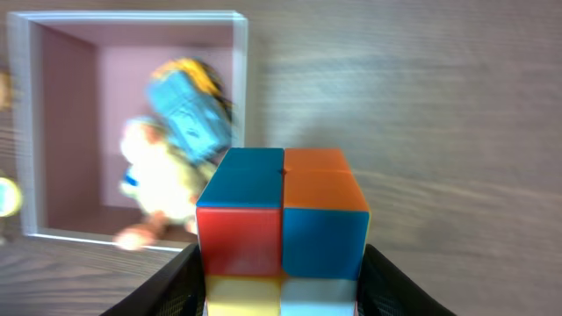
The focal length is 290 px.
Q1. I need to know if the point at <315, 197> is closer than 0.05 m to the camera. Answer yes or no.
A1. no

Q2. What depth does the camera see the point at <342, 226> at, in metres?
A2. The point at <342, 226> sits about 0.084 m away.

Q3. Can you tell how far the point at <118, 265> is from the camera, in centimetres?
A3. Its depth is about 35.0 cm.

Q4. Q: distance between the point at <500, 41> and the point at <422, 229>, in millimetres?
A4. I'd say 201 mm.

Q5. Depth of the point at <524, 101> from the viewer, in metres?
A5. Roughly 0.276 m.

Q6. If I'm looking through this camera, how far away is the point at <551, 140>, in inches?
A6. It's 10.9 in away.

